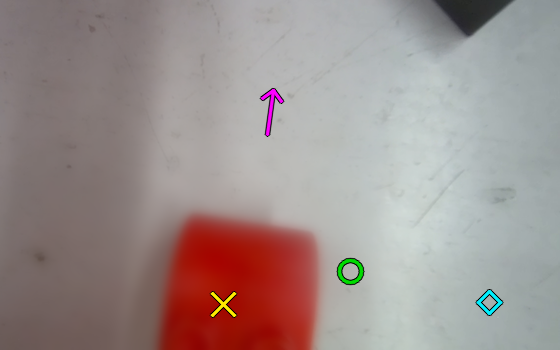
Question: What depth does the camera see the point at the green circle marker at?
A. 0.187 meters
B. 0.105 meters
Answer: B. 0.105 meters

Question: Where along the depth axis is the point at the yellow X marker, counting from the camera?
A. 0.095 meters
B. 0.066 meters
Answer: B. 0.066 meters

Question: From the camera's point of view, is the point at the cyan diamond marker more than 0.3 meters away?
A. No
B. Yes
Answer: A. No

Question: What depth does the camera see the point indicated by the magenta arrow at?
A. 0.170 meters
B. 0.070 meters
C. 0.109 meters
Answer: C. 0.109 meters

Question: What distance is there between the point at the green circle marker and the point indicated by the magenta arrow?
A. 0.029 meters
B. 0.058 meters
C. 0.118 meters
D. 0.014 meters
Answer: B. 0.058 meters

